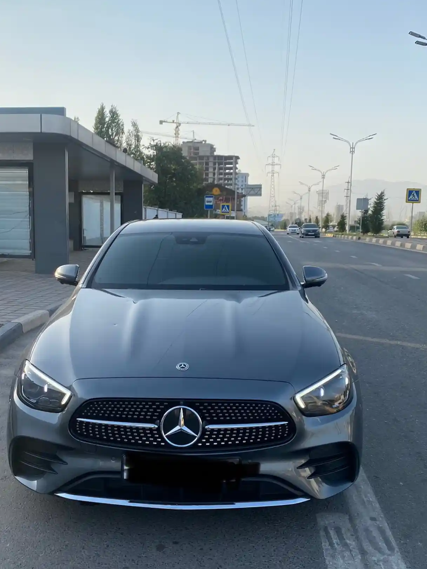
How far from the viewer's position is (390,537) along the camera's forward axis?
2.87 metres

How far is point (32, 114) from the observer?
13094 mm

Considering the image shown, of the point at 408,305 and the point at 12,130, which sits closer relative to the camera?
the point at 408,305

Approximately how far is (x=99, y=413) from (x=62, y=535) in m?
0.66

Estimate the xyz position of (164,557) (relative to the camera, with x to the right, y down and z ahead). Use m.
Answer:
(-0.22, 1.20, 2.65)

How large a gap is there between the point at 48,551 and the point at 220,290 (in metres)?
1.93

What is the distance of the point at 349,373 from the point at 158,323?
1.00m

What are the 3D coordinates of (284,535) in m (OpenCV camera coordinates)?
(0.34, 1.19, 2.87)

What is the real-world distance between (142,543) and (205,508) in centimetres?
40

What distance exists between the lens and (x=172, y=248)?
4.52 m

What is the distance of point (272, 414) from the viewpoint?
2.65 meters

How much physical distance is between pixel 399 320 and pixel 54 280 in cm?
787

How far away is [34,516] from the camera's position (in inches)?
117

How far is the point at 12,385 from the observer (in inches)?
121

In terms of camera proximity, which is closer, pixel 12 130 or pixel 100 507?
pixel 100 507

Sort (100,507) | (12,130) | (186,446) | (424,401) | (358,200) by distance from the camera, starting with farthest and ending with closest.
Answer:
1. (358,200)
2. (12,130)
3. (424,401)
4. (100,507)
5. (186,446)

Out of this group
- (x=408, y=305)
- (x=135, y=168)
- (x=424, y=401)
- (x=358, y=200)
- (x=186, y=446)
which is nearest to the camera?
(x=186, y=446)

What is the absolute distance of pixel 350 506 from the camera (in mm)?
3156

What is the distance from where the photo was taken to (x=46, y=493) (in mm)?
2706

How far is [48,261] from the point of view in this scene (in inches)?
599

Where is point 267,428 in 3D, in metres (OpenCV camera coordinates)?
(0.23, 0.62, 2.65)

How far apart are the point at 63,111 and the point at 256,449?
15935 millimetres

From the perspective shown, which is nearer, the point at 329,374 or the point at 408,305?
the point at 329,374
